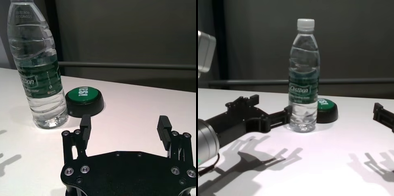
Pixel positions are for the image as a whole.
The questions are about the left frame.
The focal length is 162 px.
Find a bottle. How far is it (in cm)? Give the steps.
Position in the image: (37, 65)
Endpoints: (17, 68), (57, 58)
Size in pixels = √((57 - 17)² + (68 - 58)²) = 41 px
True size ≈ 6.1 cm
Depth = focal length · true size / size in pixels = 162 · 6.1 / 41 = 24.1 cm
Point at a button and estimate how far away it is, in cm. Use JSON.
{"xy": [84, 98], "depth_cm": 33.3}
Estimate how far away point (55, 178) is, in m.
0.216
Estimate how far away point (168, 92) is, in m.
0.424
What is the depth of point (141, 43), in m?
0.859
